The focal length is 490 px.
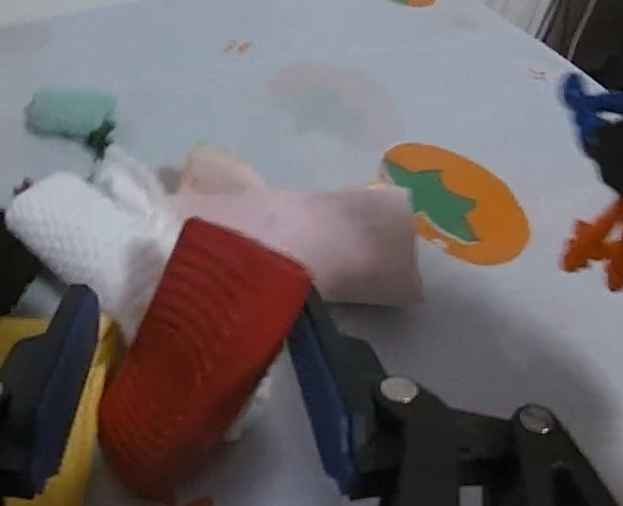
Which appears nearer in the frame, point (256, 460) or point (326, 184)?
point (256, 460)

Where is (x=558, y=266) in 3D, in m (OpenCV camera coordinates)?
(0.131, 0.012, 0.233)

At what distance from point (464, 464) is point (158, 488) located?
83mm

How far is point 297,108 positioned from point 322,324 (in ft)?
0.636

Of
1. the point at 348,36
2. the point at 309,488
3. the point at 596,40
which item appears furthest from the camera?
the point at 596,40

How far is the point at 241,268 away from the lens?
0.362 feet

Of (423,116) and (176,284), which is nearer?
(176,284)

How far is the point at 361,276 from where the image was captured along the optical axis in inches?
6.95

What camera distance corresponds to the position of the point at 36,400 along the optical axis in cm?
7.1

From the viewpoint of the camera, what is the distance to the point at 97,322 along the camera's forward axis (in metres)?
0.106

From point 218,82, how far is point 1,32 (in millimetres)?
175

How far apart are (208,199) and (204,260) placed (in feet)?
0.235

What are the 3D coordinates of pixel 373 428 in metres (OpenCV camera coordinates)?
(0.012, 0.031, 0.082)

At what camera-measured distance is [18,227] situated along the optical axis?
13.8 cm

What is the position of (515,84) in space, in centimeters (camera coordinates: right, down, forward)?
(18.1, -13.2, 37.4)

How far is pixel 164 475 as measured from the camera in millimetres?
114

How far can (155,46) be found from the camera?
29.2 cm

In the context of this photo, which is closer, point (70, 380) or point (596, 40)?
point (70, 380)

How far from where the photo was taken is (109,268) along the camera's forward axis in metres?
0.135

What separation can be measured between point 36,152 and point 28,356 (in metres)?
0.159

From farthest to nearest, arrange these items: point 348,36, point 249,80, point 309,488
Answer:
point 348,36
point 249,80
point 309,488

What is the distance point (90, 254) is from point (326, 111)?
181 millimetres

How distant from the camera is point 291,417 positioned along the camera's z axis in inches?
6.03
